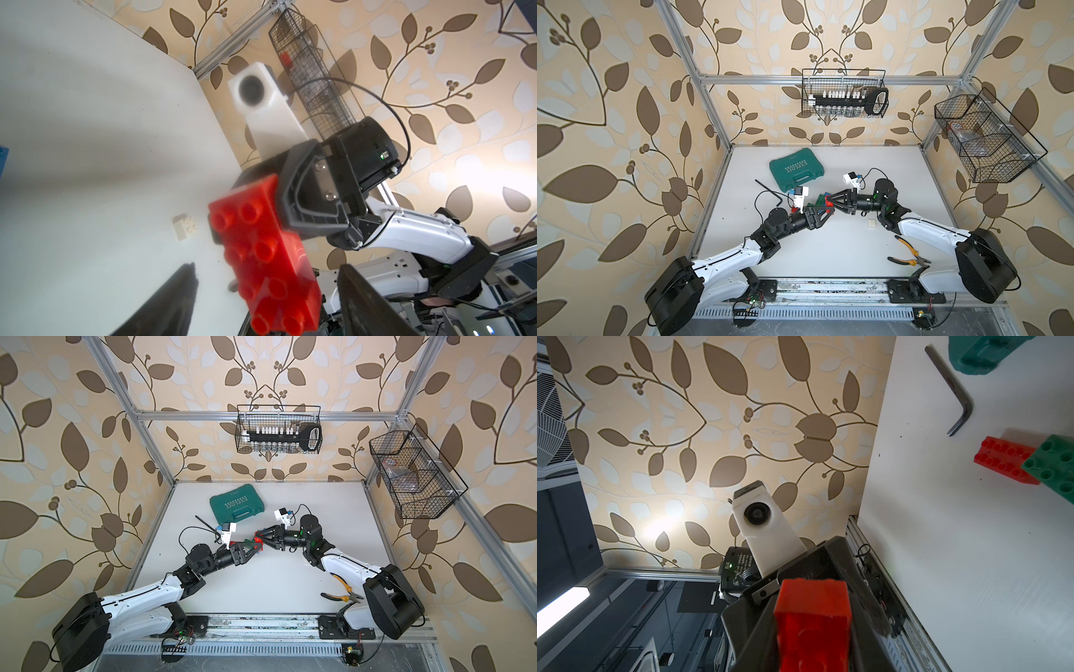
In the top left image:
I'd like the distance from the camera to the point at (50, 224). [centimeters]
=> 19.9
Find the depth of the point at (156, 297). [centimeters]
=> 7.1
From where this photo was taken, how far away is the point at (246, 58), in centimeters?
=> 72.9
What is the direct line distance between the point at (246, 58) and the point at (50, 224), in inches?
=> 28.1
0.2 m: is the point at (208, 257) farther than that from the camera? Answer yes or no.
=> yes
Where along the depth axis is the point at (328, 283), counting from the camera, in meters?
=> 0.374
